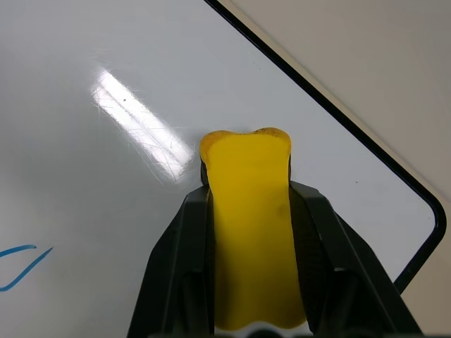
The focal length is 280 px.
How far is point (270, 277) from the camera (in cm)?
8.4
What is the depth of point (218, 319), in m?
0.08
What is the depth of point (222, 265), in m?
0.08
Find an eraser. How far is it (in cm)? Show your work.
Location: (250, 239)
Opposite edges: (245, 133), (260, 322)
Size in the image = sqrt((260 - 245)^2 + (322 - 133)^2) = 190 px
Actual size ≈ 6.1 cm
Depth = focal length * actual size / size in the image = 280 * 6.1 / 190 = 9.0 cm
